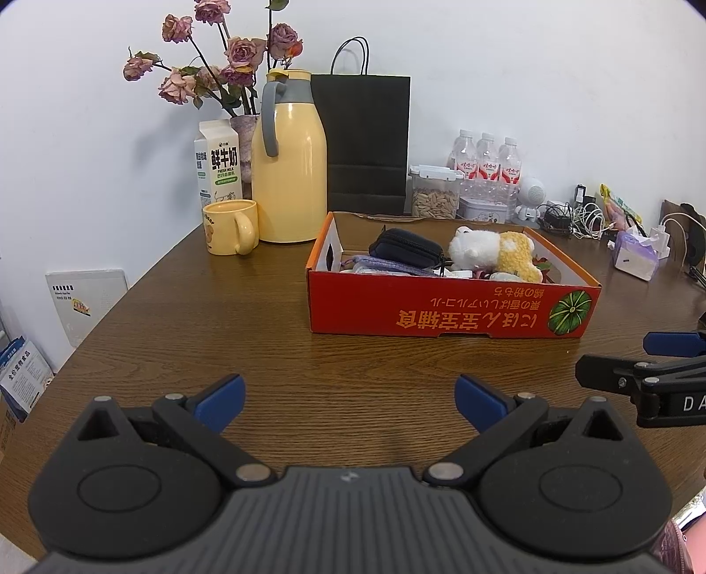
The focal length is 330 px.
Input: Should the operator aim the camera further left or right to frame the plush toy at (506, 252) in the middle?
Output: right
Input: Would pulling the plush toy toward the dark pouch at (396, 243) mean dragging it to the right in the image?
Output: no
